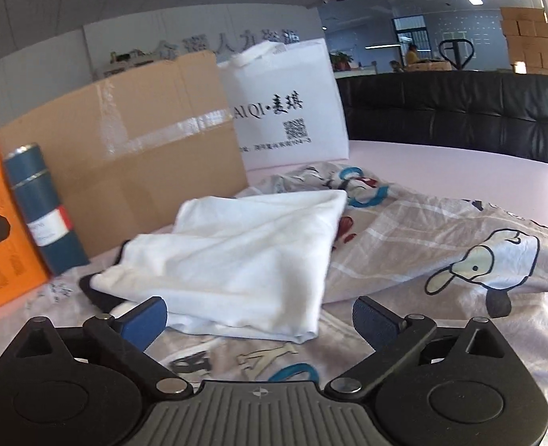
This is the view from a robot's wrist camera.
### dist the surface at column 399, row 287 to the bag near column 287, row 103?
0.459 m.

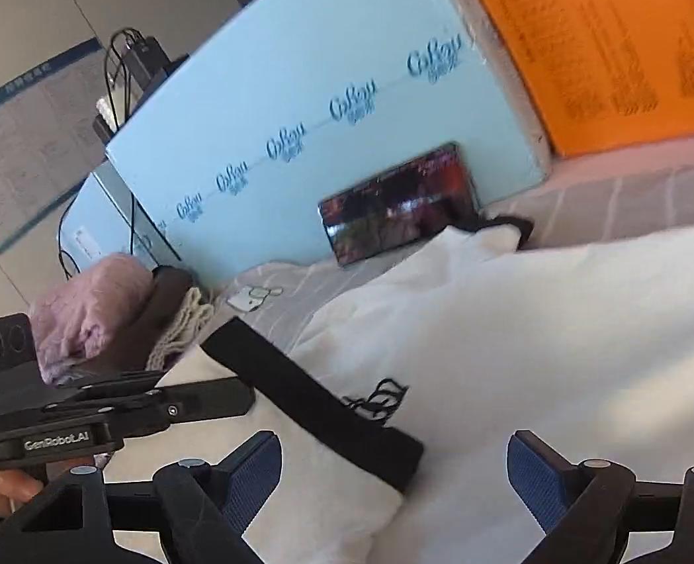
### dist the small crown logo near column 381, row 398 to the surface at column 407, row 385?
0.014 m.

